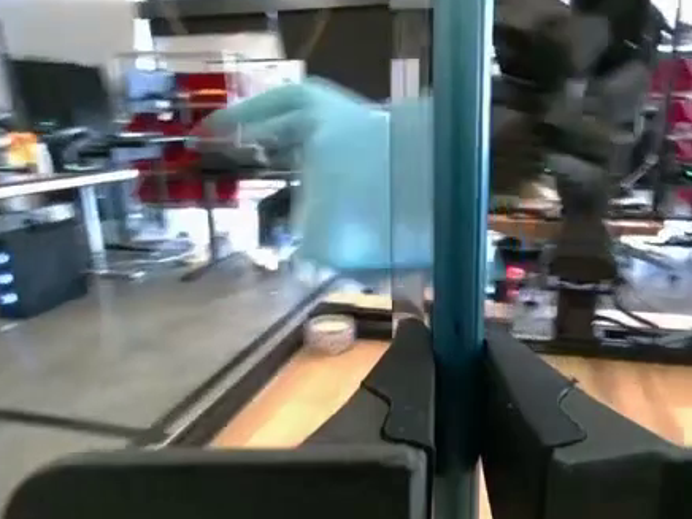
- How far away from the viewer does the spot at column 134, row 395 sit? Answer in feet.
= 7.4
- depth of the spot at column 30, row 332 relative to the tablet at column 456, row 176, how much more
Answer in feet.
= 9.8
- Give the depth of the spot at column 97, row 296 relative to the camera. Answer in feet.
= 11.8
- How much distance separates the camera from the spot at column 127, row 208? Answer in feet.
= 13.5
